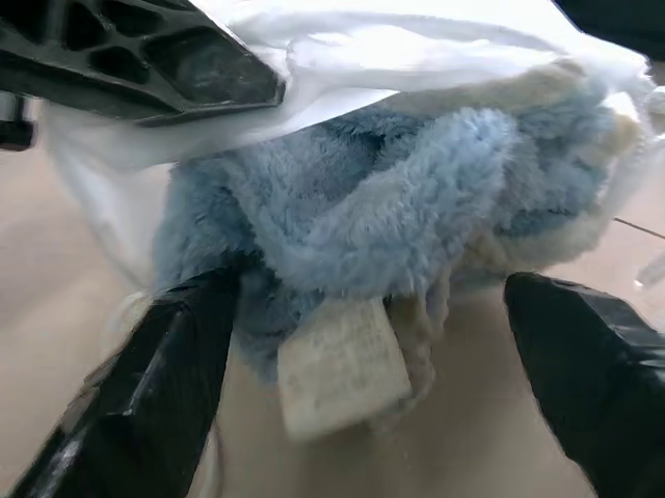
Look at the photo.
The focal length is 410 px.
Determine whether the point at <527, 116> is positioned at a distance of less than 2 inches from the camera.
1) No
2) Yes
1

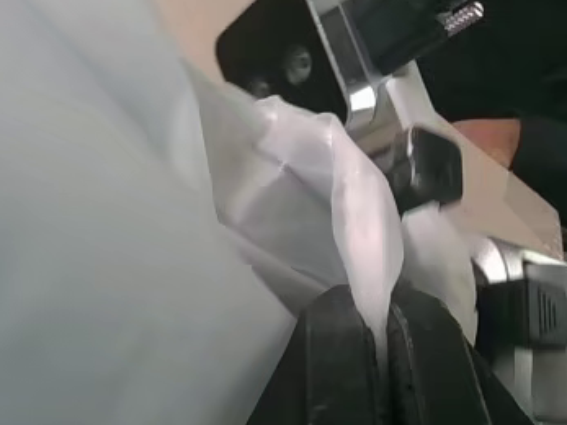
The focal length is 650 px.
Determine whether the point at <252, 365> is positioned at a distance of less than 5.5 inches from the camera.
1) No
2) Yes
2

